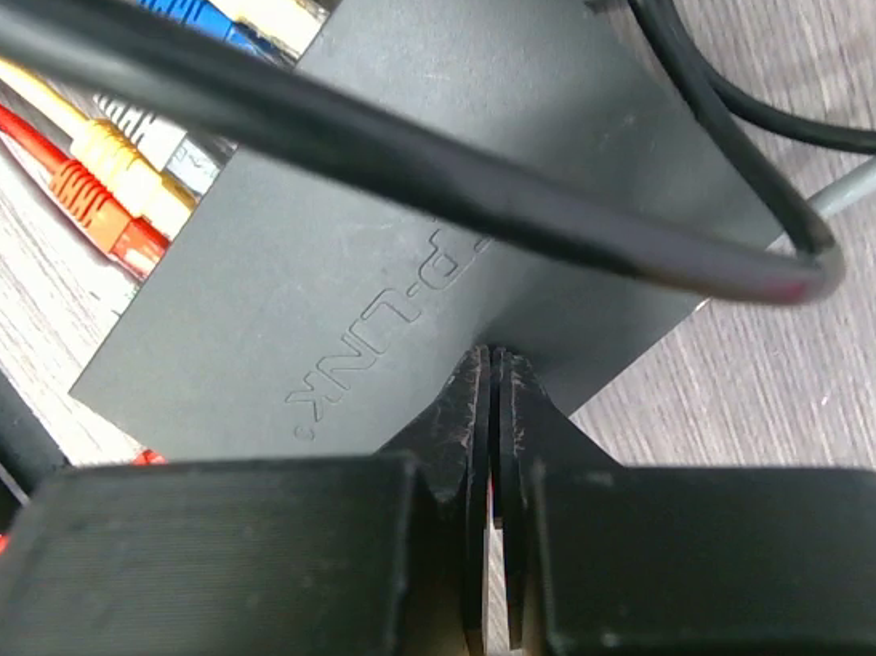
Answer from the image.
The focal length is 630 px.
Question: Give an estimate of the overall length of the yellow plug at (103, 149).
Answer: Approximately 33 mm.

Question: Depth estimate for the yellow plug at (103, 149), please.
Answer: Approximately 150 mm.

